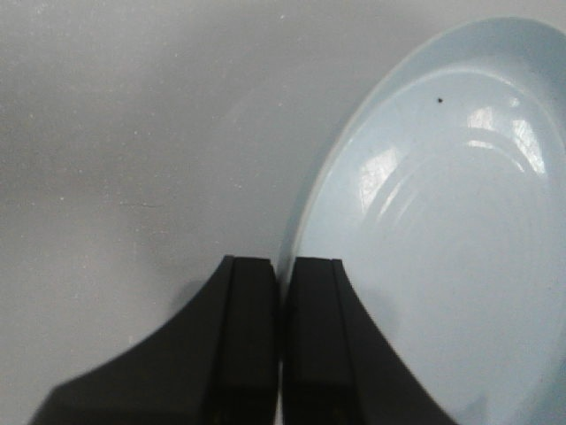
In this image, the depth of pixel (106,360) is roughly 7 inches.
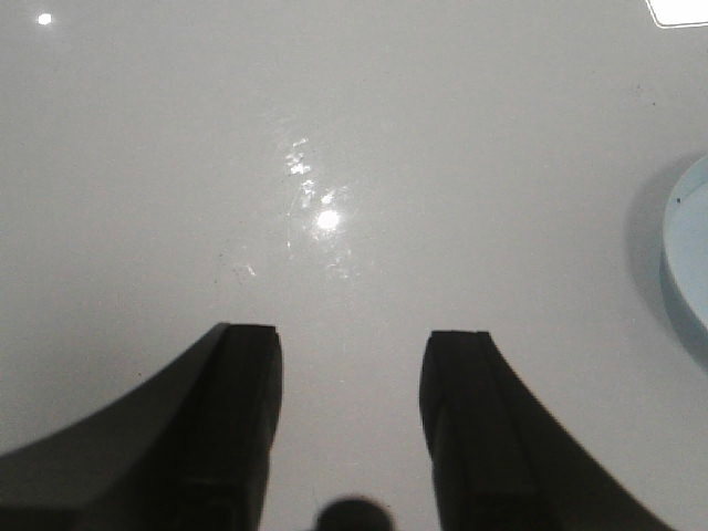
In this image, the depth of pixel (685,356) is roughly 13 inches.
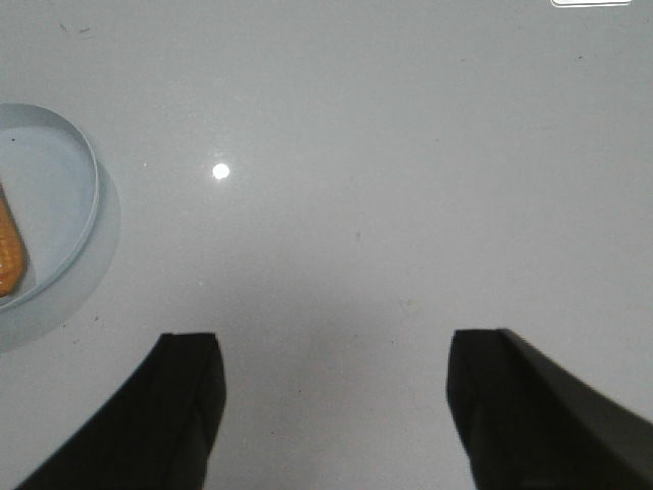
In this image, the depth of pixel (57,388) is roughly 14 inches.
